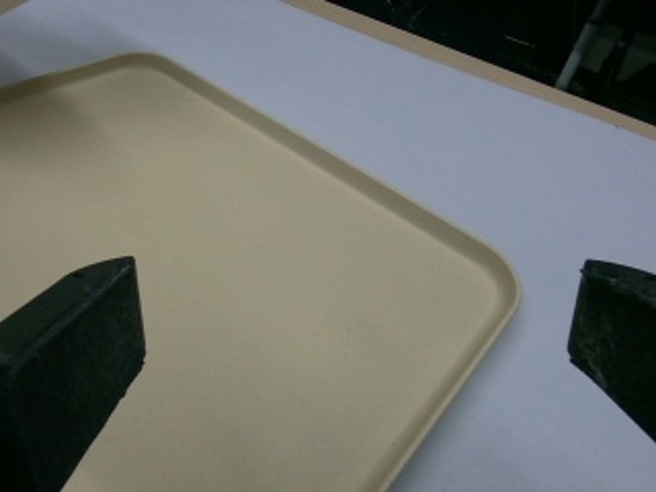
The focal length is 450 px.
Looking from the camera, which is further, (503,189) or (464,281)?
(503,189)

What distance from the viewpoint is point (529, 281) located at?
0.856ft

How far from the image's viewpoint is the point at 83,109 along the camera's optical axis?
33.5 centimetres

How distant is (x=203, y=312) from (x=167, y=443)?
0.212ft

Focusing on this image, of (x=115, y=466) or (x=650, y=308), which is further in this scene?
(x=115, y=466)

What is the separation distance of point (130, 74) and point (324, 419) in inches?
13.27

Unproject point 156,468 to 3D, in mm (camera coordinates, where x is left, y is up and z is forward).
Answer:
(66, -86, 169)

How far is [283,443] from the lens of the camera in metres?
0.18

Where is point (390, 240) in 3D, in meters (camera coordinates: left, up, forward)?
(-0.037, 0.003, 0.268)

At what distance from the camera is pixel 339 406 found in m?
0.19

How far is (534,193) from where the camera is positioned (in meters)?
0.32

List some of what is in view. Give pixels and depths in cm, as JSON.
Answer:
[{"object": "tray", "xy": [191, 255], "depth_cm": 24.6}]

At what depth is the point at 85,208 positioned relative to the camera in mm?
263

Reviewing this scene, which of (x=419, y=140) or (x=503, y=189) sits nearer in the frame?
(x=503, y=189)

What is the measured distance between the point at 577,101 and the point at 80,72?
1.534 feet

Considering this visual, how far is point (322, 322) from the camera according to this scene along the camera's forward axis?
22.4 centimetres

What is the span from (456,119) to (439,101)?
0.03 meters

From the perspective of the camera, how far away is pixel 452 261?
261 millimetres
